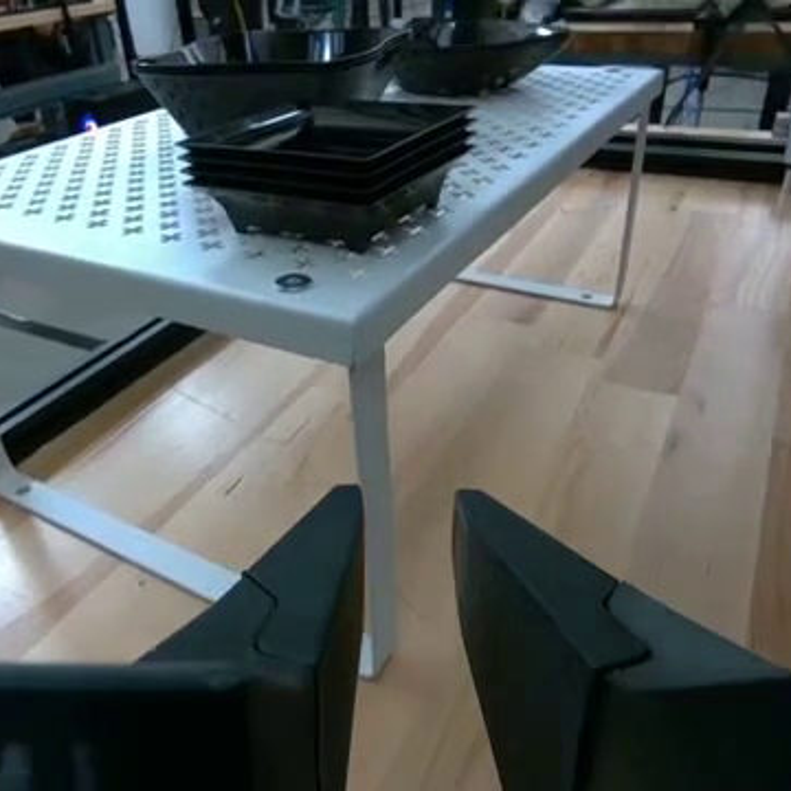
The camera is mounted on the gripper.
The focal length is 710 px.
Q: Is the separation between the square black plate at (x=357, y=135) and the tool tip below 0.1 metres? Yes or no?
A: No.
